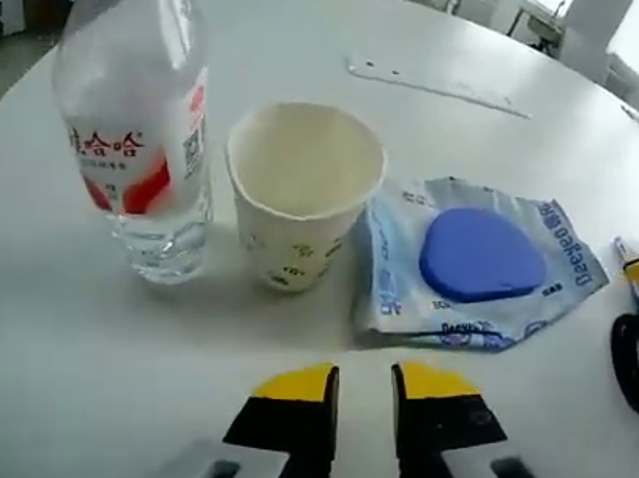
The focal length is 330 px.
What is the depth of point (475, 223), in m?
0.23
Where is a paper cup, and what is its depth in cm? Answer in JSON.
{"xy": [305, 163], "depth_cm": 16.4}
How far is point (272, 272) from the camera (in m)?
0.15
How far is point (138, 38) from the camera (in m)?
0.07
